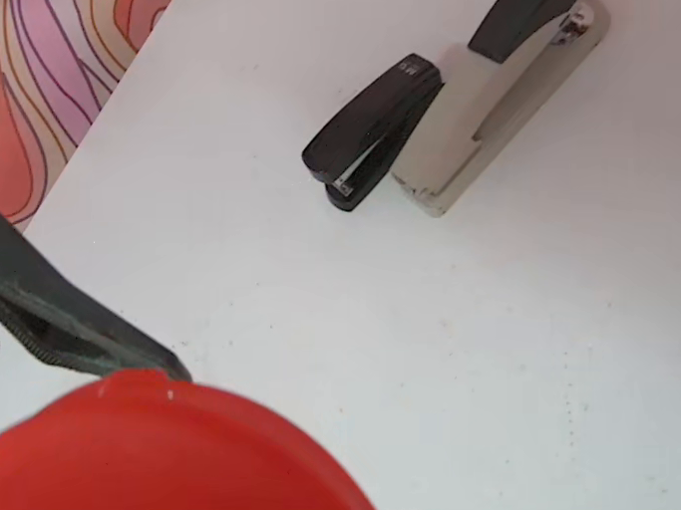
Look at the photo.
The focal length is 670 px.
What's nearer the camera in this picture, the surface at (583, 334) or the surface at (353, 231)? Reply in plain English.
The surface at (583, 334) is the nearer one.
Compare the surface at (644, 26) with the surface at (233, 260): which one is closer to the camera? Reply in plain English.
Pretty sure it's the surface at (644, 26).
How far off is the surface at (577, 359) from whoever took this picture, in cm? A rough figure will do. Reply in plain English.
The camera is 39 cm from the surface at (577, 359).
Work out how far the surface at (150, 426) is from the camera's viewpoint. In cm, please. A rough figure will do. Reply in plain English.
It's about 8 cm away.
